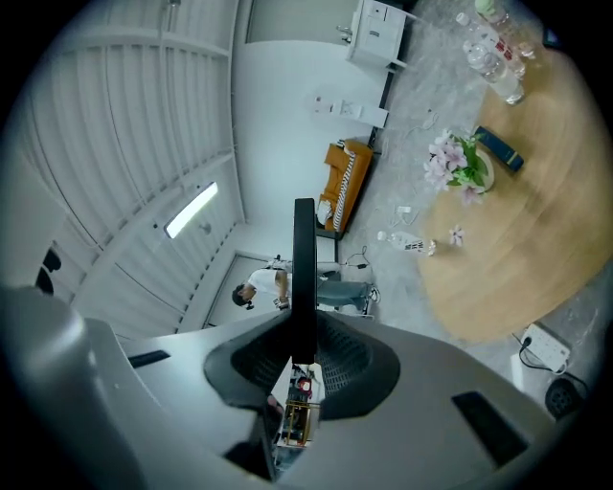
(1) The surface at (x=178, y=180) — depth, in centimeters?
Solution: The depth is 157.6 cm.
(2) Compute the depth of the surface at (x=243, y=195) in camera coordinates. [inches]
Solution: I'd estimate 135.8 in.
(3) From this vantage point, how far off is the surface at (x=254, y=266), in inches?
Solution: Somewhere near 133.3 in.
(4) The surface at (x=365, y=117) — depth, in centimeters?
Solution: It's 167.8 cm away.
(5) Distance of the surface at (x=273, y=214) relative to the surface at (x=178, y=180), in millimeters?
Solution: 2393 mm or so.
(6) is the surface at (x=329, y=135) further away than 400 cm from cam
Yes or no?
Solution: no
